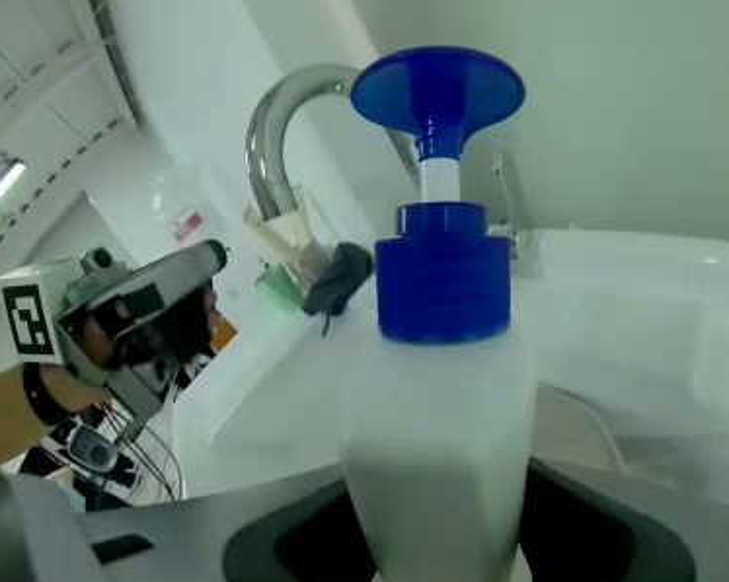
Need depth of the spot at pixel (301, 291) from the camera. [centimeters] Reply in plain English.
The depth of the spot at pixel (301, 291) is 65.1 centimeters.
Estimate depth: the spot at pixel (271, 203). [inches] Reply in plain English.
Looking through the camera, the spot at pixel (271, 203) is about 7.4 inches away.
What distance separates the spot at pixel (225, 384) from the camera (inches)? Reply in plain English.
Seen from the camera, the spot at pixel (225, 384) lies at a depth of 22.0 inches.
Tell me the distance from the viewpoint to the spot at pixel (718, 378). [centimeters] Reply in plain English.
The spot at pixel (718, 378) is at a depth of 9.9 centimeters.
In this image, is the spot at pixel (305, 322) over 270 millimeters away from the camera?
Yes.
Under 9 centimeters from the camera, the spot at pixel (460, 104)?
Yes.
